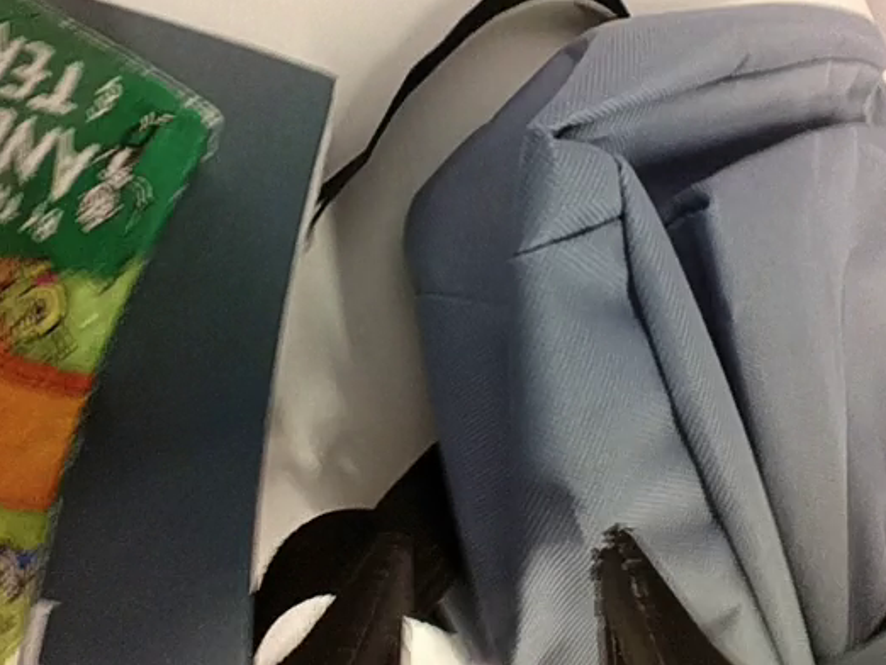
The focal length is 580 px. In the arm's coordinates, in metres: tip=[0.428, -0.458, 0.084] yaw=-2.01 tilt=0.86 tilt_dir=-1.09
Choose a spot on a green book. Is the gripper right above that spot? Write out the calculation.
Green book: pixel (77, 204)
Going straight down, the gripper lands at: (372, 488)
Offset right in the image ≈ -0.075 m
Offset up in the image ≈ 0.056 m
Image right, in the arm's axes = (cos(yaw), sin(yaw)) = (cos(-2.01), sin(-2.01)) = (-0.425, -0.905)
Image up, in the arm's axes = (-sin(yaw), cos(yaw)) = (0.905, -0.425)
Move = offset right · image right + offset up · image up = -0.075 · (-0.425, -0.905) + 0.056 · (0.905, -0.425) = (0.083, 0.044) m
Goal = tip + move = (0.428, -0.458) + (0.083, 0.044) = (0.511, -0.414) m
Length of the move = √(0.083² + 0.044²) = 0.094 m
Lined up (within 0.02 m)? 0.094 ≥ 0.02, so no
